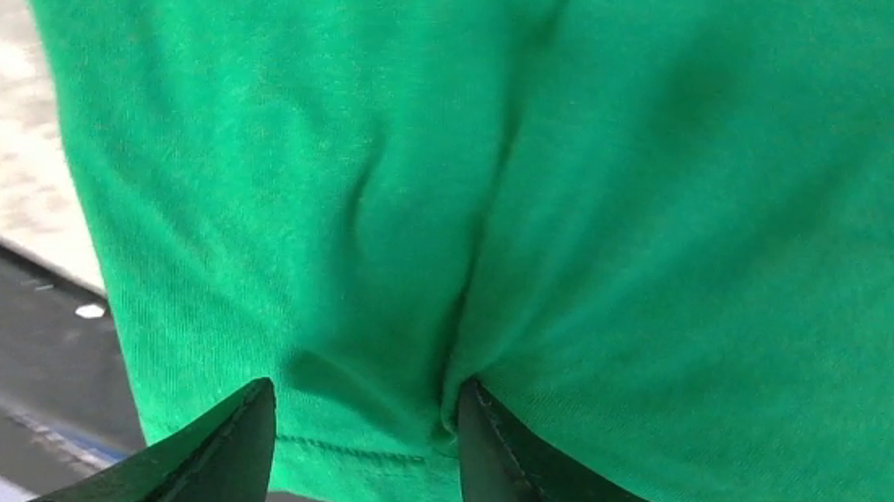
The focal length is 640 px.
[INFO] lateral correction for the green cloth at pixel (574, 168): right
[INFO] the green cloth distance along gripper axis: 0.4 inches
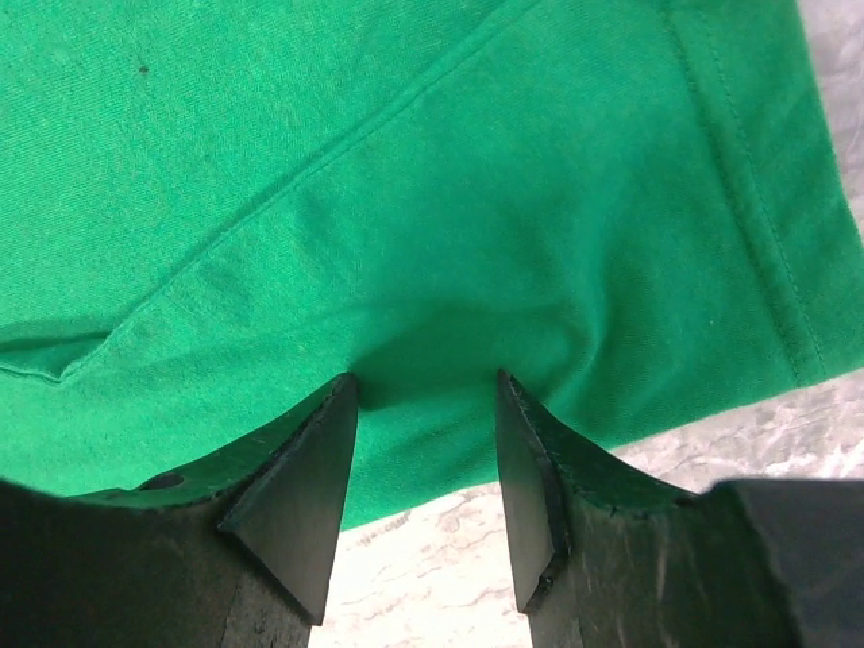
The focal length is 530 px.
[INFO] lateral correction for the green cloth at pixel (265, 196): left
[INFO] the green cloth distance along gripper axis: 1.0 inches
